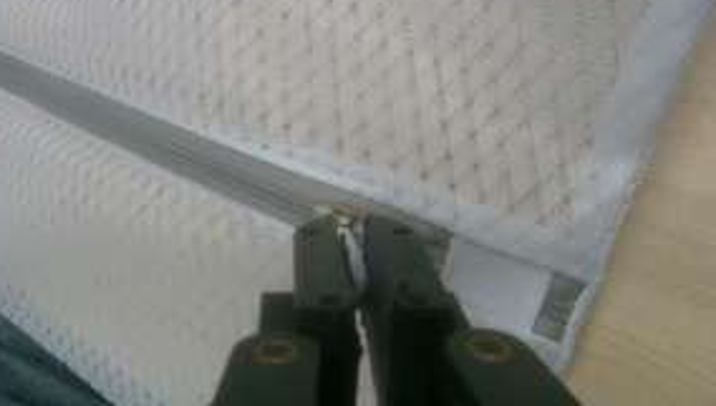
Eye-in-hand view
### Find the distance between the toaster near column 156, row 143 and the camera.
Not in this picture

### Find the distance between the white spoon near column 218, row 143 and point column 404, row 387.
No white spoon in view

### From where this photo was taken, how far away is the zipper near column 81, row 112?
~211 millimetres

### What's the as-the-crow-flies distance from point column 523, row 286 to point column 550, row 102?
~47 millimetres

